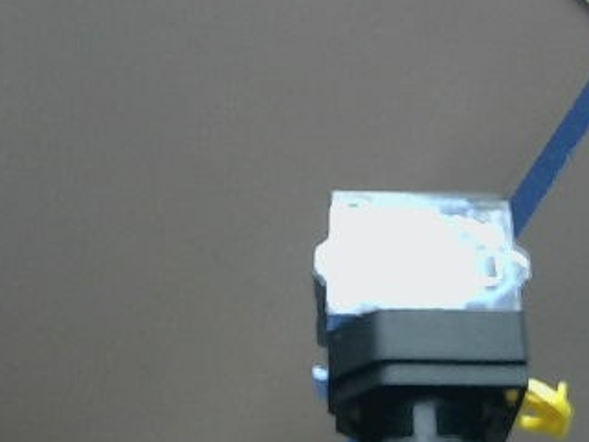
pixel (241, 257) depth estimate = 10.3 inches.
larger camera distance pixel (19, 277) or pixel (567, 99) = Pixel (567, 99).
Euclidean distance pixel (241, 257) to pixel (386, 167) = 2.1 inches.
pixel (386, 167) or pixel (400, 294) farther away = Pixel (386, 167).
